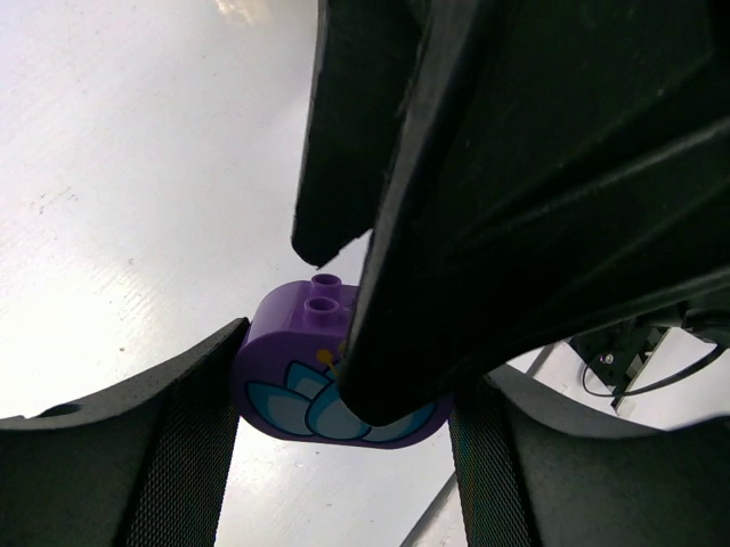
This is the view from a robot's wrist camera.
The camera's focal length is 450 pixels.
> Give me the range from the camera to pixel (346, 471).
0.369 m
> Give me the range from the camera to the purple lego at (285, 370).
0.117 m
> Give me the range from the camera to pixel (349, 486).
0.369 m
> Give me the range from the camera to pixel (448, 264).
0.064 m
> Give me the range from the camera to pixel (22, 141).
0.300 m
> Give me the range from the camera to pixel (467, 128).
0.053 m
